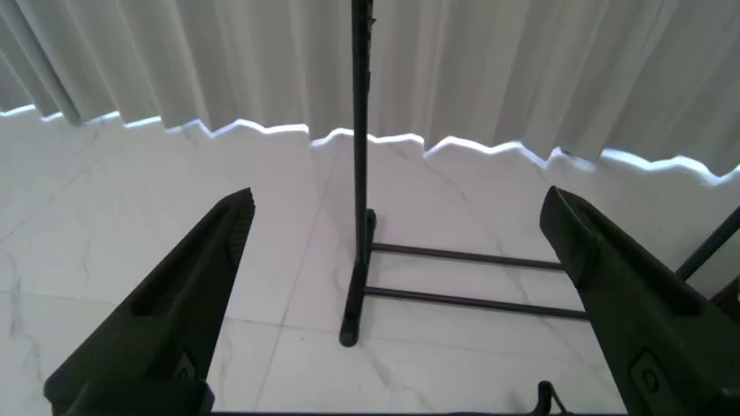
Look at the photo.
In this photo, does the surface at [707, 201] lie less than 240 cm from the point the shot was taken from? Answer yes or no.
Yes
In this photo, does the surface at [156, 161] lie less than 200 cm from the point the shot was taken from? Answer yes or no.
Yes
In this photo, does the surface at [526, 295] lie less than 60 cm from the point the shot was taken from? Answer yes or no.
No
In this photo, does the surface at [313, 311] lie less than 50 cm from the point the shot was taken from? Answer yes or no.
No
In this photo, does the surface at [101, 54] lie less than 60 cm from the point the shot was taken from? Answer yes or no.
No
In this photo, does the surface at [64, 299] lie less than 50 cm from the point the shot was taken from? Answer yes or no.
No
